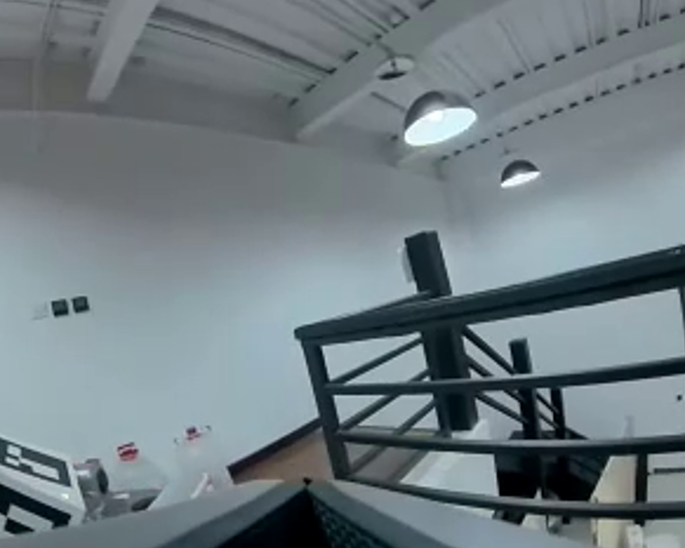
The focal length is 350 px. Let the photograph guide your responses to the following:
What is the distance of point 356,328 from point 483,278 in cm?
549.9

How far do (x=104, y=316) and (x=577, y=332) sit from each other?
625.1cm

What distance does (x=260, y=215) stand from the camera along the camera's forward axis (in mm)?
2921

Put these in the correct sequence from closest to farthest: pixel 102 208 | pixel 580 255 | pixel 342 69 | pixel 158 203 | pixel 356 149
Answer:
1. pixel 102 208
2. pixel 158 203
3. pixel 342 69
4. pixel 356 149
5. pixel 580 255

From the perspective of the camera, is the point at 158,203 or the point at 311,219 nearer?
the point at 158,203

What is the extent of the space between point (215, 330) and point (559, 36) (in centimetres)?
426.6

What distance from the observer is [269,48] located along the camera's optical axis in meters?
2.536

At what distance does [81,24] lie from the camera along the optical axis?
1628 mm

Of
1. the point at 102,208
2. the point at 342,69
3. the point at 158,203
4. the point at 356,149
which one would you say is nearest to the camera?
the point at 102,208

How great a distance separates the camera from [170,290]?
224.0 cm

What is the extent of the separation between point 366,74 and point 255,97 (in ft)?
3.429

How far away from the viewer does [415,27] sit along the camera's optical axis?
2491mm

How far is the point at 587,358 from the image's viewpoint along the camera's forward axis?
5103 mm

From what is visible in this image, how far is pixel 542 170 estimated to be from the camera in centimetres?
526.8

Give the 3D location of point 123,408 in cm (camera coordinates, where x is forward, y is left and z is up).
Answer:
(184.8, 134.1, -81.4)

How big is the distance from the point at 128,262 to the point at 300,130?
209.6cm

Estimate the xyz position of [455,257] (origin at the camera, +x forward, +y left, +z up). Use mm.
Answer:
(5717, -1846, 282)

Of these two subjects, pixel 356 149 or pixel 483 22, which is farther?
pixel 356 149

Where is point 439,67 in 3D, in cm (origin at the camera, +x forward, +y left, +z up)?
(333.6, -99.4, 210.1)

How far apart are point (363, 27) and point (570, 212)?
4.341m

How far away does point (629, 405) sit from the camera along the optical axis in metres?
4.712

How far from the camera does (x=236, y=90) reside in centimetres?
291.8

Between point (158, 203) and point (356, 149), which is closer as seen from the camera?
point (158, 203)
